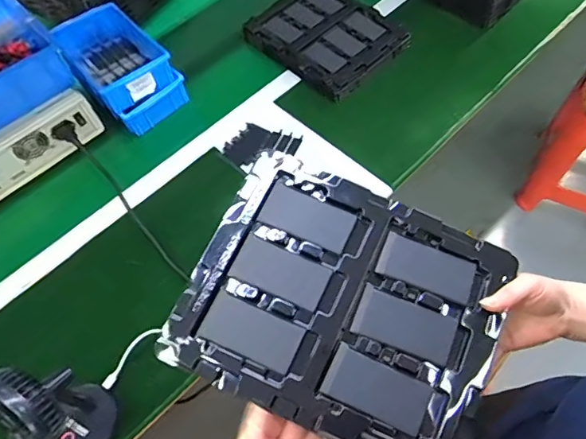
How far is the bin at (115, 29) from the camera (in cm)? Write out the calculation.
Endpoints: (79, 15), (152, 95)
Physical size ≈ 20.4 cm
Apparent size = √((152 − 79)² + (95 − 15)²) = 108 px
Focal length ≈ 490 px
Distance from the camera = focal length × physical size / apparent size = 490 × 20.4 / 108 = 92.6 cm
